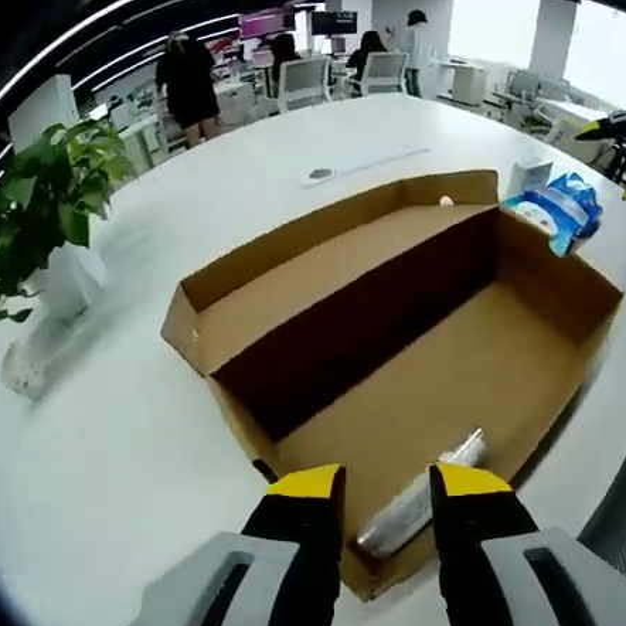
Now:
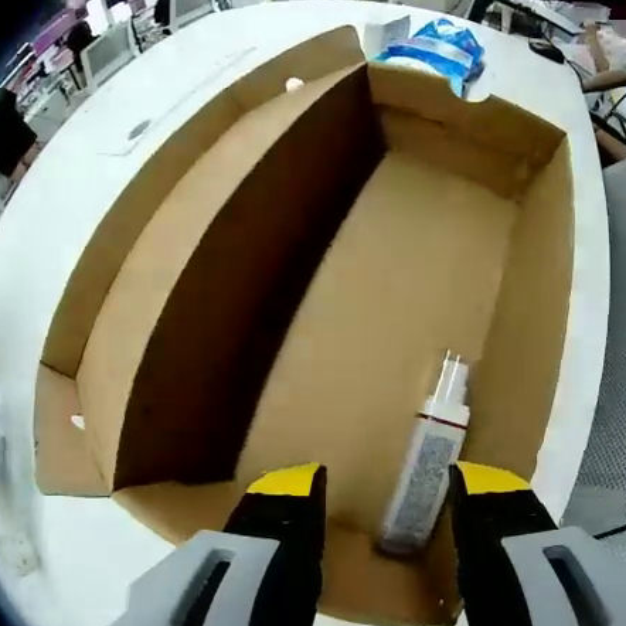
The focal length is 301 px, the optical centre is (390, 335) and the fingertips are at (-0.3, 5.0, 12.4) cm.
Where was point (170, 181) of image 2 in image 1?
[332, 233]
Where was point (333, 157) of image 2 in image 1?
[454, 269]
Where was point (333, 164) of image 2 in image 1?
[452, 274]
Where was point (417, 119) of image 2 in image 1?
[521, 260]
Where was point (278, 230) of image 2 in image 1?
[396, 303]
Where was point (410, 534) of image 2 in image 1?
[378, 543]
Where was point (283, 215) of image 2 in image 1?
[405, 295]
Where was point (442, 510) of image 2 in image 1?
[424, 527]
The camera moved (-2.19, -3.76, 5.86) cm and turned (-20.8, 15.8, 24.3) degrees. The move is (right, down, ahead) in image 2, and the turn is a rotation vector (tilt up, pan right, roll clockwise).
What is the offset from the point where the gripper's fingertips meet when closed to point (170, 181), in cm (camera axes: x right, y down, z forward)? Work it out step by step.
Same point in image 1: (332, 233)
Lens distortion: too large to triangulate
Depth by eye ~ 18.2 cm
Right of the camera ~ -19.0 cm
Down from the camera ~ -13.2 cm
From the fingertips = (right, down, depth) - fingertips = (-19.0, -13.2, 18.2) - (-0.3, 5.0, 12.4) = (-18.7, -18.2, 5.8) cm
If I closed now, would that point be between the fingertips? no
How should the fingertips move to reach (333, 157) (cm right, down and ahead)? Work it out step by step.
Same point in image 1: (454, 269)
Lens distortion: too large to triangulate
Depth by eye ~ 17.7 cm
Right of the camera ~ -3.9 cm
Down from the camera ~ -12.1 cm
From the fingertips = (right, down, depth) - fingertips = (-3.9, -12.1, 17.7) - (-0.3, 5.0, 12.4) = (-3.6, -17.1, 5.3) cm
If I closed now, would that point be between the fingertips? no
